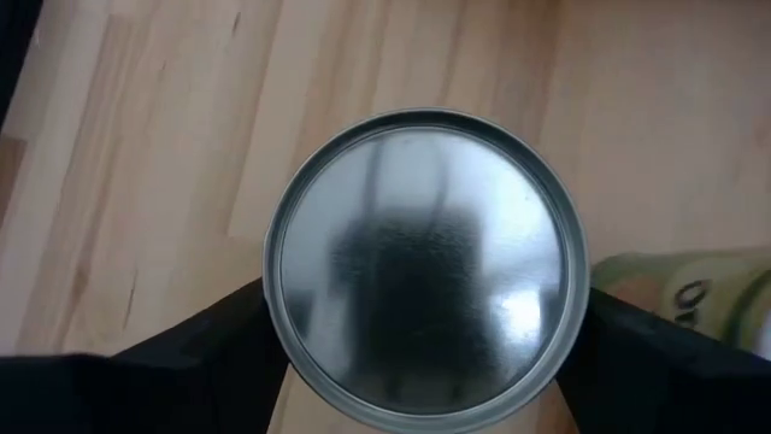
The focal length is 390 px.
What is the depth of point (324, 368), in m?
0.080
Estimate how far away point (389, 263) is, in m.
0.083
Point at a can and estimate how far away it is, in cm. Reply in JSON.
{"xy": [427, 259], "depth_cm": 8.3}
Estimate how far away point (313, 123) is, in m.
0.193
